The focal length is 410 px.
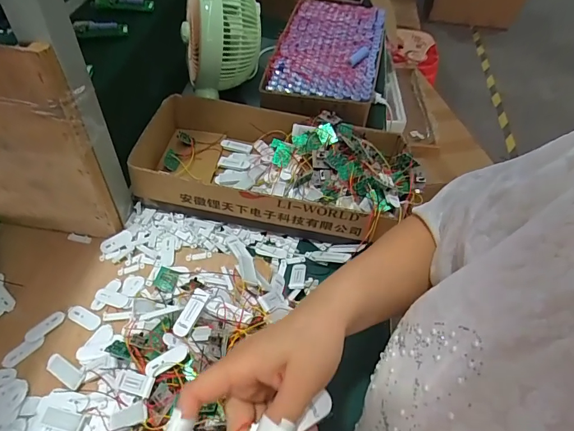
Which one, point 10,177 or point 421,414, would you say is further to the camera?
point 10,177

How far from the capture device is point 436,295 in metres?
0.304

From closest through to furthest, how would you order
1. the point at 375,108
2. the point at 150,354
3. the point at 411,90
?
1. the point at 150,354
2. the point at 375,108
3. the point at 411,90

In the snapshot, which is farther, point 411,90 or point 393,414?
point 411,90

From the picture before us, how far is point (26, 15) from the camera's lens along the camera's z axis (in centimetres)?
33.7

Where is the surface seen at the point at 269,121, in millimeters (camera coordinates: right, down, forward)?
(-31, -160, 689)

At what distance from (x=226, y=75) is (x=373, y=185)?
0.354 meters

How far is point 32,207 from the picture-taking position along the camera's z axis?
1.784 ft

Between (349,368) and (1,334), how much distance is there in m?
0.431

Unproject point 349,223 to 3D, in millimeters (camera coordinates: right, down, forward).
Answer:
(87, 11, 575)

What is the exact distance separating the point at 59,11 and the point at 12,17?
0.038 m

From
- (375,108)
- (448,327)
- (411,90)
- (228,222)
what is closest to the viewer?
(448,327)

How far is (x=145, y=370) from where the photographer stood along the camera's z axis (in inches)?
16.90

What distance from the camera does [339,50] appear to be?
31.77 inches

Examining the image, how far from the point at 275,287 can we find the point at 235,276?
0.184 feet

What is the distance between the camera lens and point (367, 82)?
732mm

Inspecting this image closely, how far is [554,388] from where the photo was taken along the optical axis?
0.209 meters

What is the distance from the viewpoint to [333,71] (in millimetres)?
760

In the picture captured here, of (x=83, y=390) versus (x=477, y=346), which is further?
(x=83, y=390)

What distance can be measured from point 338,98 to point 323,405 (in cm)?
56.2

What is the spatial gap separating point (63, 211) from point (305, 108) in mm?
437

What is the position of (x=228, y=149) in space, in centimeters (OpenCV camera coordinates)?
(-10.4, -11.7, 71.1)

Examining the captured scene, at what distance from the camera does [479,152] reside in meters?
1.019
